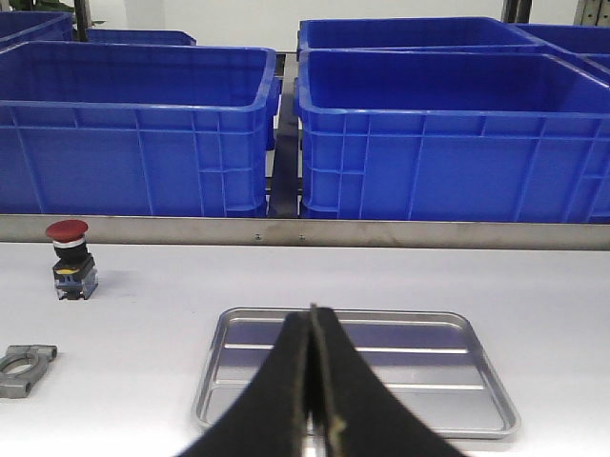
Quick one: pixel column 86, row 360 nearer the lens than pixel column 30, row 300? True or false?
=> true
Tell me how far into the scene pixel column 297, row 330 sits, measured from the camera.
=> approx. 4 inches
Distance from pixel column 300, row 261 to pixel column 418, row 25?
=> approx. 30 inches
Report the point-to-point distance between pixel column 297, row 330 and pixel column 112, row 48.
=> approx. 32 inches
